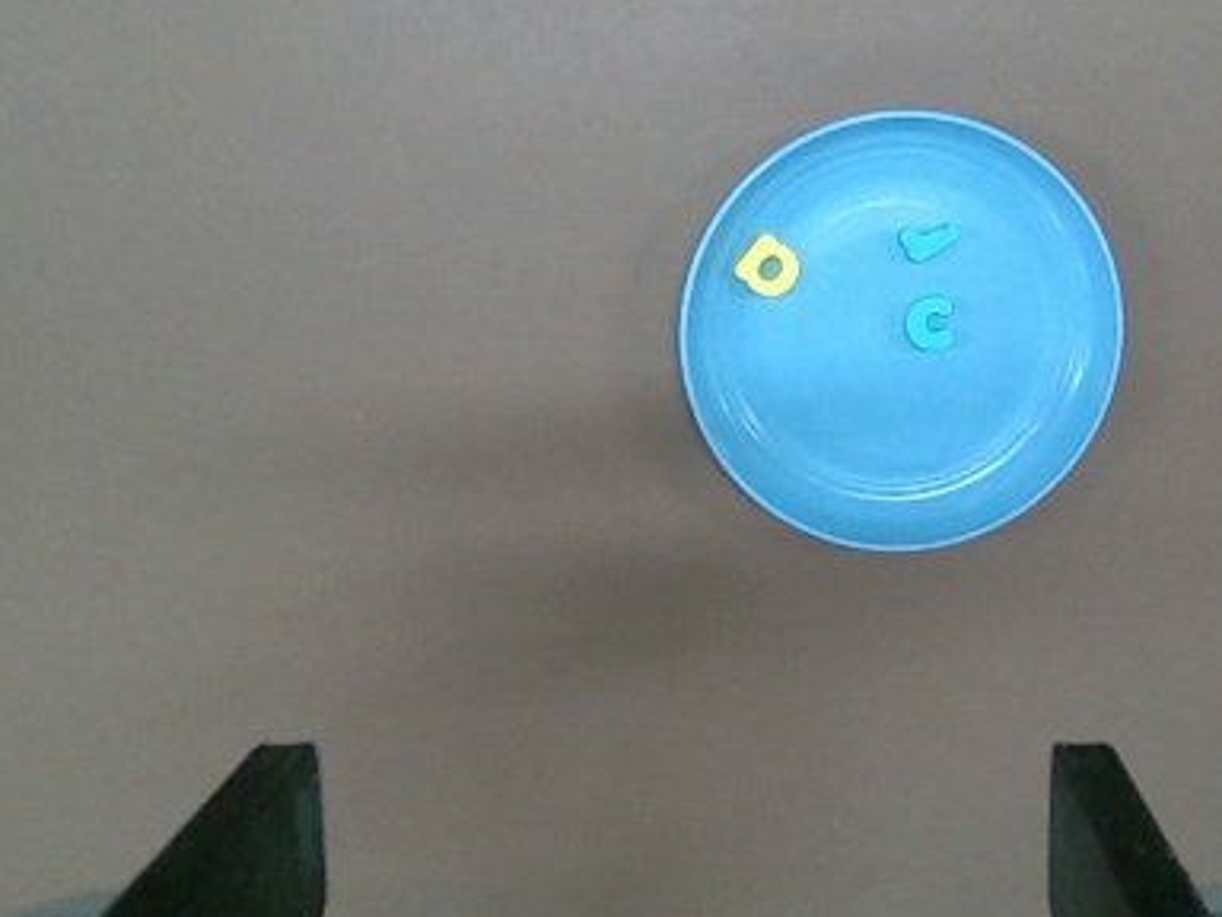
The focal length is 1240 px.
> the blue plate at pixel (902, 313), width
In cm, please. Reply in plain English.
My estimate is 19.6 cm.
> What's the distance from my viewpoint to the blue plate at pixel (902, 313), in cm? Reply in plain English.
Depth: 56.3 cm.
